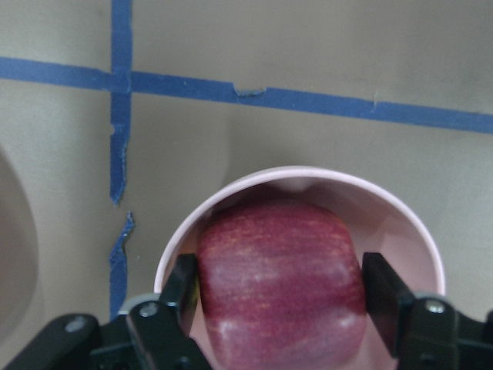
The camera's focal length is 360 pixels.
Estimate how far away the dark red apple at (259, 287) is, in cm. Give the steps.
Physical size ≈ 6.2 cm
Opposite edges: (201, 293), (361, 278)
Size in pixels = √((361 - 201)² + (293 - 278)²) = 161 px
Distance = focal length · physical size / size in pixels = 360 · 6.2 / 161 = 13.9 cm
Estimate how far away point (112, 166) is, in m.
0.184
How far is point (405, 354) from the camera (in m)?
0.078
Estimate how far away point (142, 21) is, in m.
0.165
